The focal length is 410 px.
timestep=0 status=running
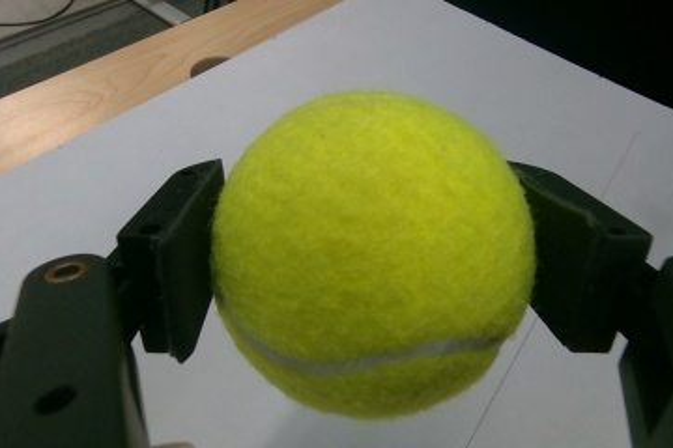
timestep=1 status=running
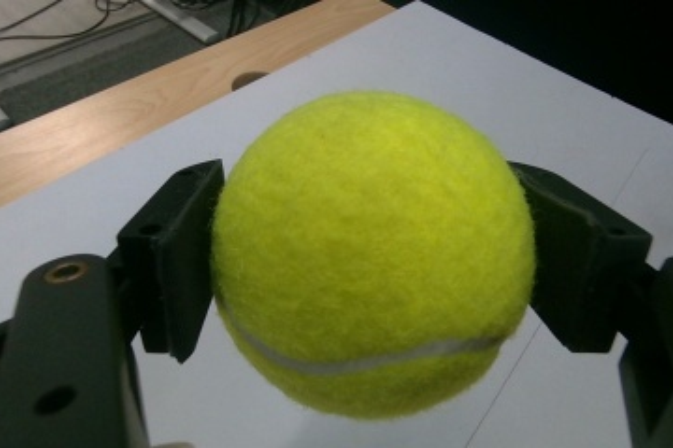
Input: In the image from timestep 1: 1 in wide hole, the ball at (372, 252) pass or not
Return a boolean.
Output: False
